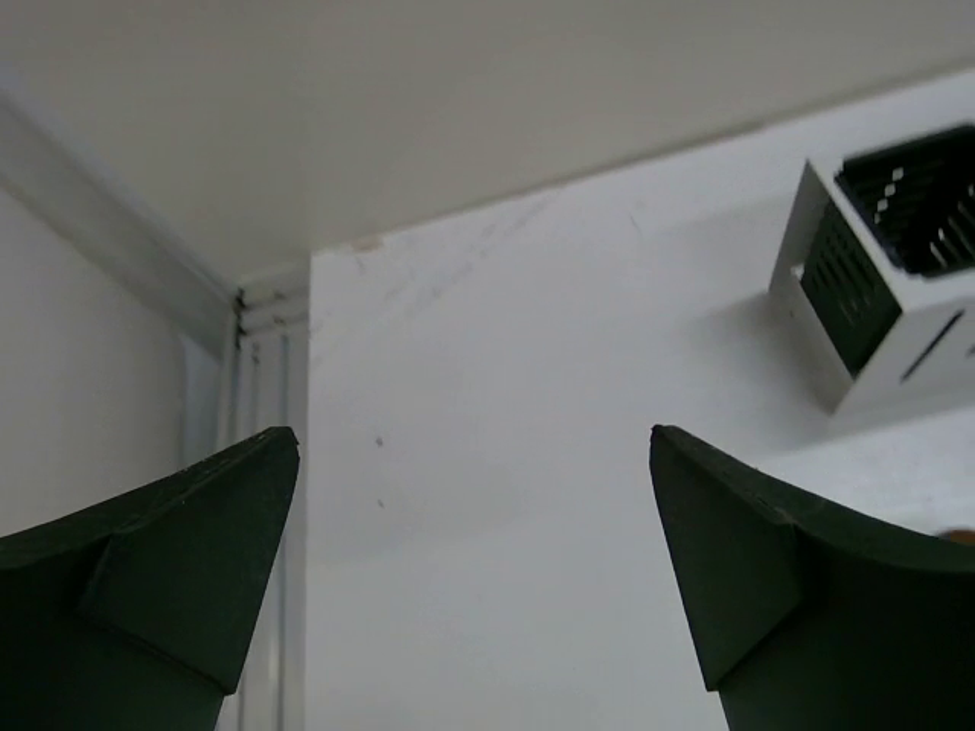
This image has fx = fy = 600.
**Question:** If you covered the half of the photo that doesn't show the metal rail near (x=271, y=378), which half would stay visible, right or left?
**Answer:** Left.

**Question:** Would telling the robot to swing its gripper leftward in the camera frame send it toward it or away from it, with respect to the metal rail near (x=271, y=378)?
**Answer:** Toward it.

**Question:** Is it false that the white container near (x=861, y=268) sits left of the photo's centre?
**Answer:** Yes.

